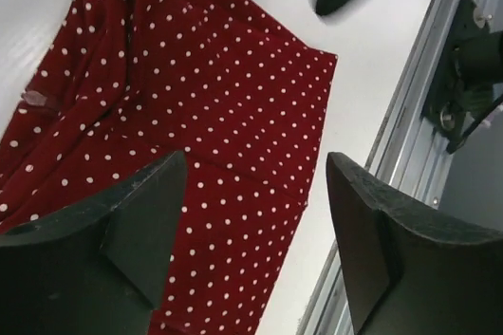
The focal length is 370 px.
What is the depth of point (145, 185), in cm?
10.7
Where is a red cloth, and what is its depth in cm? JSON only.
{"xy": [164, 61], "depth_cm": 24.9}
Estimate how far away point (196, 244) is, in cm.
25.4
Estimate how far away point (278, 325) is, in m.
0.296
